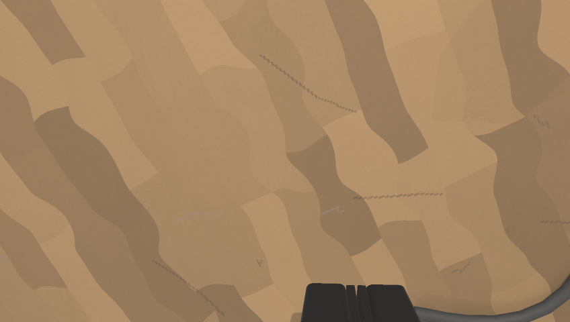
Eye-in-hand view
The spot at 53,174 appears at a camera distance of 151 mm.
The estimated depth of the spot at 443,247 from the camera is 154 mm.
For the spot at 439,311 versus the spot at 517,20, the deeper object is the spot at 439,311.
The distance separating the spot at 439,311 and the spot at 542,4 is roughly 93 mm.
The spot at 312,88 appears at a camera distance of 138 mm.
